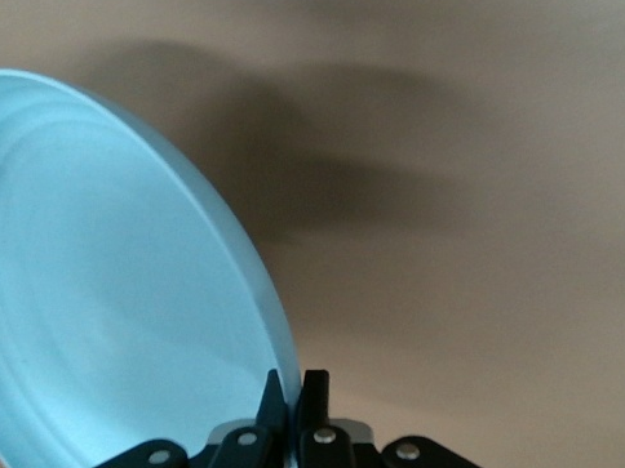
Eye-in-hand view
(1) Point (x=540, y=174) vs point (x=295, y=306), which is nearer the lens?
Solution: point (x=540, y=174)
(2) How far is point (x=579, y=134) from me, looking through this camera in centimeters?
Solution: 20.5 cm
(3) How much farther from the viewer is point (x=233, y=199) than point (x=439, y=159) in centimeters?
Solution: 4.6 cm
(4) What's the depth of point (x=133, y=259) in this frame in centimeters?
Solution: 18.3 cm
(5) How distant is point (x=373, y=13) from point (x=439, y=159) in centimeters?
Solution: 7.1 cm
